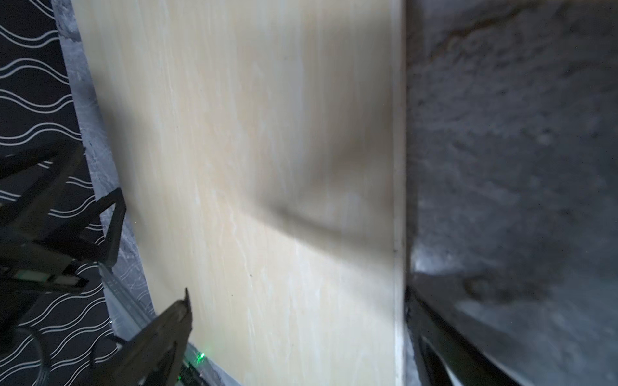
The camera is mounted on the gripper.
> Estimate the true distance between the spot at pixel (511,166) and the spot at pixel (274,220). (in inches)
4.0 inches.
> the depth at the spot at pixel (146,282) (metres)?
0.287 metres.
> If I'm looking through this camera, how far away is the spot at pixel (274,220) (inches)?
4.9 inches.
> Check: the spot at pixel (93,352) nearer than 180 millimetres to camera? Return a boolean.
False
